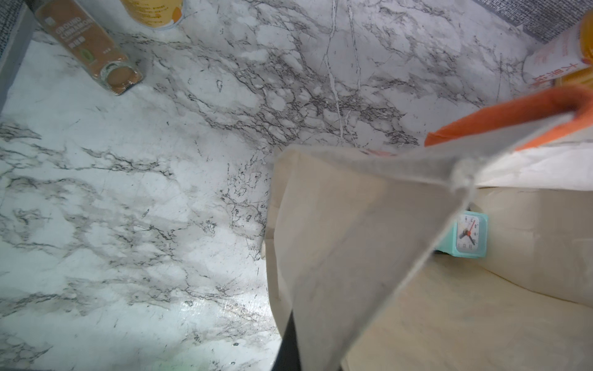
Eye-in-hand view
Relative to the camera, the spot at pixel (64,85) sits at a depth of 9.7 inches.
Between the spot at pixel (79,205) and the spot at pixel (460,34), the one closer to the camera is the spot at pixel (79,205).
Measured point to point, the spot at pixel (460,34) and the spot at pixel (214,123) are 19.3 inches apart.
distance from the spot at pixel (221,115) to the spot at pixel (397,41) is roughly 12.9 inches
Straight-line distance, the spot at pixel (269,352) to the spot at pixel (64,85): 15.9 inches.
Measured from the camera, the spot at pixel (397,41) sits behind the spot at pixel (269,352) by 3.3 inches.
